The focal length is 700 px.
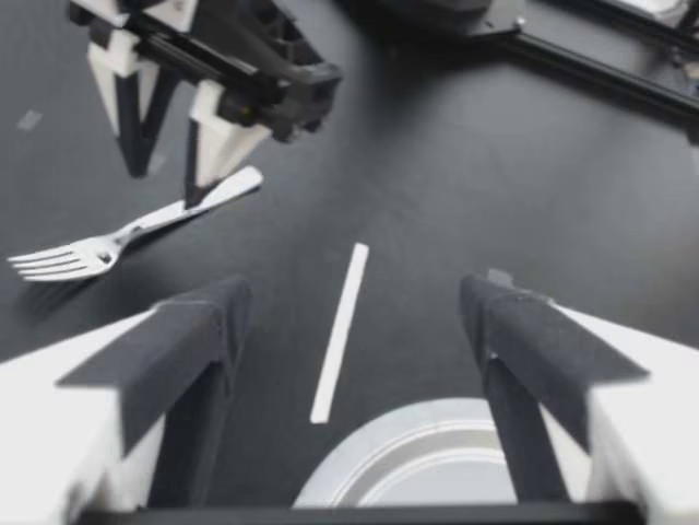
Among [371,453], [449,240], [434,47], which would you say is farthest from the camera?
[434,47]

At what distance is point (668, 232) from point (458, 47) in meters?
0.274

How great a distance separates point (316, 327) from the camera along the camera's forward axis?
1.437 ft

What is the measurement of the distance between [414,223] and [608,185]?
0.700 feet

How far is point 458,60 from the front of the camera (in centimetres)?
69.0

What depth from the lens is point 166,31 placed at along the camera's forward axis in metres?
0.313

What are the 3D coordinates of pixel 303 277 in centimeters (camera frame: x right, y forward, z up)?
(-4.5, 46.0, -1.2)

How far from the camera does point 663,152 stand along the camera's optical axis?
691 mm

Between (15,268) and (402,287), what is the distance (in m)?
0.240

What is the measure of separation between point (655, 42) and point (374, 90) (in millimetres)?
428

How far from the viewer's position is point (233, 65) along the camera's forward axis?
0.308m

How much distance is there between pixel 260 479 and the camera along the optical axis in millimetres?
367

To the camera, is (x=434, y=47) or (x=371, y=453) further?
(x=434, y=47)

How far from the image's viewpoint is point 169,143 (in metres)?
0.504

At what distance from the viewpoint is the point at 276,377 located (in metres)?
0.408

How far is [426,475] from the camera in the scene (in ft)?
1.292

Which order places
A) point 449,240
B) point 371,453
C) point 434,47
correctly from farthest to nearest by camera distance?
point 434,47, point 449,240, point 371,453

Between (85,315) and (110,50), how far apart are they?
0.155 metres

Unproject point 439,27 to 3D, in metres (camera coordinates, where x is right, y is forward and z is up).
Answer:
(0.066, 0.678, 0.225)

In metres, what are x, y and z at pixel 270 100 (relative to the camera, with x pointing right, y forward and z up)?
(-0.046, 0.317, 0.072)

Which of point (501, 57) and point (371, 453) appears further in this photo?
point (501, 57)

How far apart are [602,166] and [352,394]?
36.1 centimetres

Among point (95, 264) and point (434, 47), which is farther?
point (434, 47)
